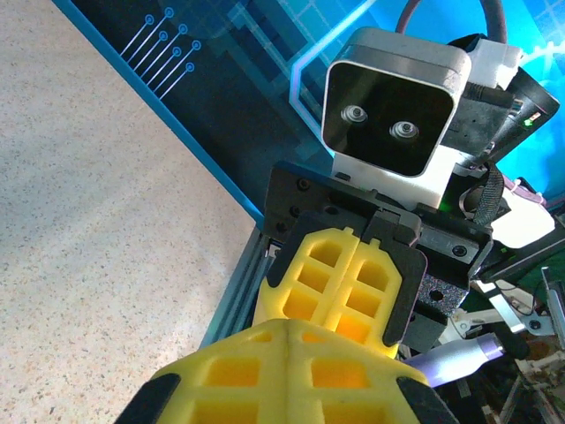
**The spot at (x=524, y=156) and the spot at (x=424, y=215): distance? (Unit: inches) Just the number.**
26.6

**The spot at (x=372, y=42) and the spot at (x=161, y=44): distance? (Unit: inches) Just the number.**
26.5

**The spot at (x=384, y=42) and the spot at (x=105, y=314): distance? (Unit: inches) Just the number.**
14.6

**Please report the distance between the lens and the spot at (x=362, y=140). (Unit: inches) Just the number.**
5.4

